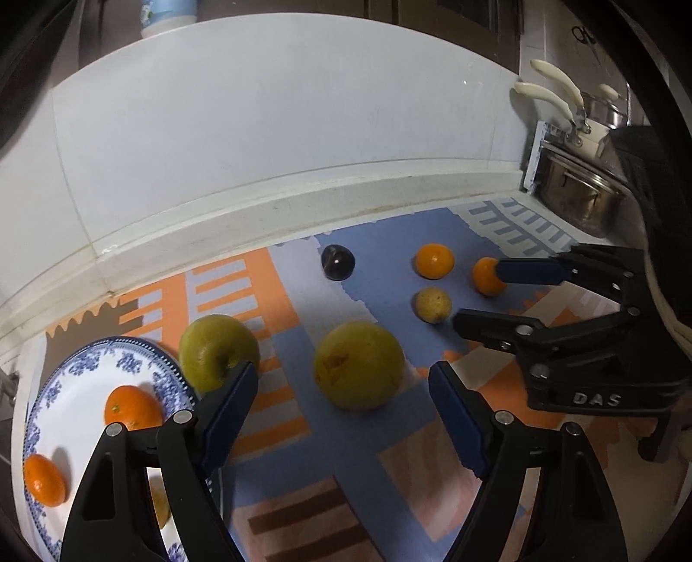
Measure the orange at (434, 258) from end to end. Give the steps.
Actual span: about 3.1 cm
Opposite edges: (434, 243), (434, 279)
Span in pixels = 279 - 243 = 36 px
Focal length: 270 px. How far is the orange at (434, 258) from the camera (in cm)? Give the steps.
Distance = focal length * actual span / span in pixels = 270 * 3.1 / 36 = 23.2 cm
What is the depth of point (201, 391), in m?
0.126
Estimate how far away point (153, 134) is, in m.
0.163
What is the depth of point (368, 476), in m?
0.113
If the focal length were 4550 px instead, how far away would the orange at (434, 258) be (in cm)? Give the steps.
Distance = focal length * actual span / span in pixels = 4550 * 3.1 / 36 = 391.8 cm
